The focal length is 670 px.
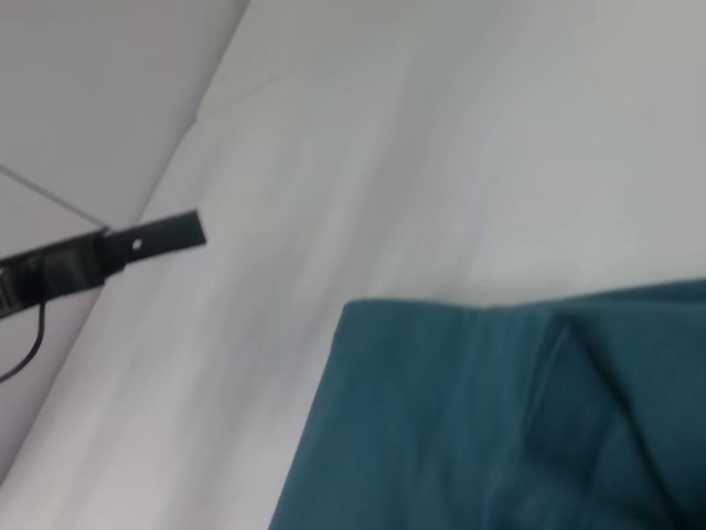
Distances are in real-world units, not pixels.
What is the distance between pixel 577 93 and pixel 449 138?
0.090 metres

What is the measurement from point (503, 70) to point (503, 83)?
0.012 meters

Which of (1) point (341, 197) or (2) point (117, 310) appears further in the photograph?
(2) point (117, 310)

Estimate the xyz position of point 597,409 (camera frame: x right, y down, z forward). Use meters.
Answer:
(0.082, 0.049, 0.234)

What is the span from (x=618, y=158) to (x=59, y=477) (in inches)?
23.52

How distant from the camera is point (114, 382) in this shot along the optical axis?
2.200 feet

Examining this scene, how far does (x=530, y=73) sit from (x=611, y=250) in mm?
146

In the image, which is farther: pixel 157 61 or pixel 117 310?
pixel 157 61

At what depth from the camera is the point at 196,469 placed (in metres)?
0.455

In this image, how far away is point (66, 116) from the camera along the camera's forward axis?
2.808ft

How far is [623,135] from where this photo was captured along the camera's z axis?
305 mm

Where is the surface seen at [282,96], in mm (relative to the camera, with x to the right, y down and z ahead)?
(-79, -177, 692)

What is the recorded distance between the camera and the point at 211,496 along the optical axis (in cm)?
42.5

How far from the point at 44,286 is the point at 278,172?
29.8cm

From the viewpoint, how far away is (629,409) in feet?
0.753

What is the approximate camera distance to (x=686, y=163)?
10.67 inches

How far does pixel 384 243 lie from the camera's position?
0.413 metres

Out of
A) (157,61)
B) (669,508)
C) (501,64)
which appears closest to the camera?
(669,508)

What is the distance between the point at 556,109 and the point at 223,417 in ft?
0.962

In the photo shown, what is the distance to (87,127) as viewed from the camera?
2.857ft

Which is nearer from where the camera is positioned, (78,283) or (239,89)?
(78,283)

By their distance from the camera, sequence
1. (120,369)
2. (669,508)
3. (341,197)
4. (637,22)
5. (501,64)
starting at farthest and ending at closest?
(120,369) → (341,197) → (501,64) → (637,22) → (669,508)

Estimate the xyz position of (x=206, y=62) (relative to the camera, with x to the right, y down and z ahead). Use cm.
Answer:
(-22.0, -29.6, 96.7)
